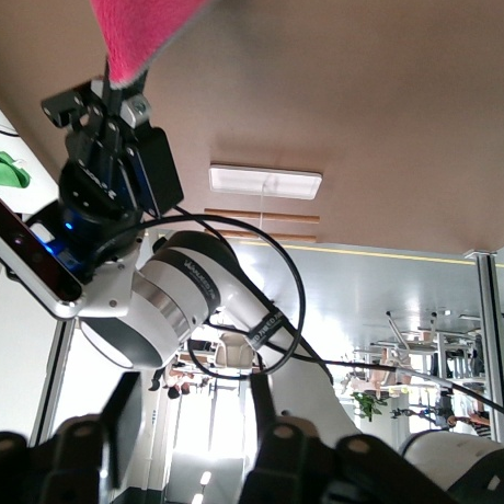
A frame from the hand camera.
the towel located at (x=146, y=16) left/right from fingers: Left: 0.048 m.
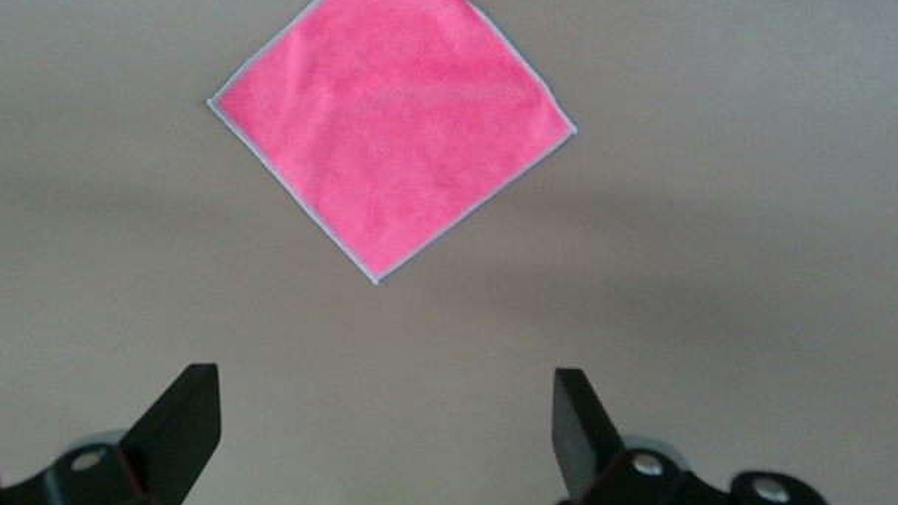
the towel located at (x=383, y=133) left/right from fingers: Left: 0.027 m.
